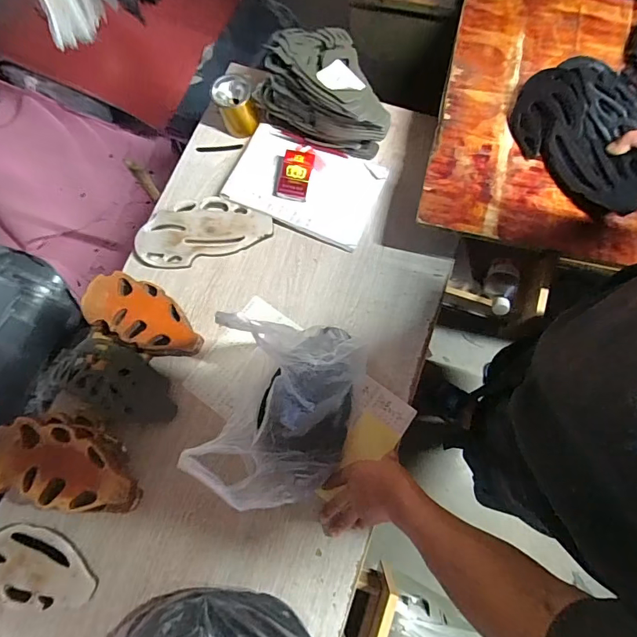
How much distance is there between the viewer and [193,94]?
1450 millimetres

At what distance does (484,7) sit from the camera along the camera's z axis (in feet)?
2.40

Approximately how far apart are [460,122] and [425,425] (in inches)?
38.85

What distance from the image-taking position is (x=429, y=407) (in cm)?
134.4

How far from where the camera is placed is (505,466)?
1.779ft

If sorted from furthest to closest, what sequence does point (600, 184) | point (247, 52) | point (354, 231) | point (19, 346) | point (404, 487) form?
point (247, 52) → point (19, 346) → point (354, 231) → point (600, 184) → point (404, 487)

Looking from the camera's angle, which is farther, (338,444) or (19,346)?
(19,346)

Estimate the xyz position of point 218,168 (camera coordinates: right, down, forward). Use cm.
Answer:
(-19.9, -30.0, 85.4)

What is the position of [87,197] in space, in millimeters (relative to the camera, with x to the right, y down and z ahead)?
(-825, -435, 1549)

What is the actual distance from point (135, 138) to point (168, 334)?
1191mm

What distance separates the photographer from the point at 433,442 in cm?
137.5

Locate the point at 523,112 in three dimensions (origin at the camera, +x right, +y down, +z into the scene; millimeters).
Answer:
(320, -321, 643)

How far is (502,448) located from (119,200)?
1525 mm

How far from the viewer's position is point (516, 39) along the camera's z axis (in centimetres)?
70.8

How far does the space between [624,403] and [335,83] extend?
0.64 metres

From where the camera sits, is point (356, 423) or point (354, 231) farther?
point (354, 231)

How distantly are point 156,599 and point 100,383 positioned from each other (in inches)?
13.26

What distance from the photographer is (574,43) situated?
697 mm

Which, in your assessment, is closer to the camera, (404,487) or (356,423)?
(404,487)

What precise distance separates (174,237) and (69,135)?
108.7cm

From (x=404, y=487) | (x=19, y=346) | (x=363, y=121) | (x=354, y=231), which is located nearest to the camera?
(x=404, y=487)

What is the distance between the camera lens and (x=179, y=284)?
0.79 m

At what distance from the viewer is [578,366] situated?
378 millimetres
